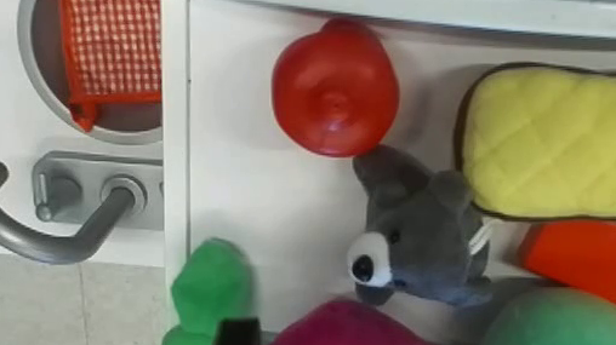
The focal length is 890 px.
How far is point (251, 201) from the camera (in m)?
0.33
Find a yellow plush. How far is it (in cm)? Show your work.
Position in the image: (586, 143)
Edge pixels: (597, 217), (601, 73)
Size in the image = √((601 - 597)² + (217 - 73)²) = 144 px
Actual size ≈ 4.3 cm
Distance = focal length × actual size / size in the image = 890 × 4.3 / 144 = 26.6 cm
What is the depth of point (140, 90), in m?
0.73
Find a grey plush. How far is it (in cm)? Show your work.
Position in the image: (425, 219)
Edge pixels: (367, 225), (482, 227)
Size in the image = √((482 - 367)² + (227 - 225)²) = 115 px
Actual size ≈ 3.7 cm
Distance = focal length × actual size / size in the image = 890 × 3.7 / 115 = 28.6 cm
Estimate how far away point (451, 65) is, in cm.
30.5
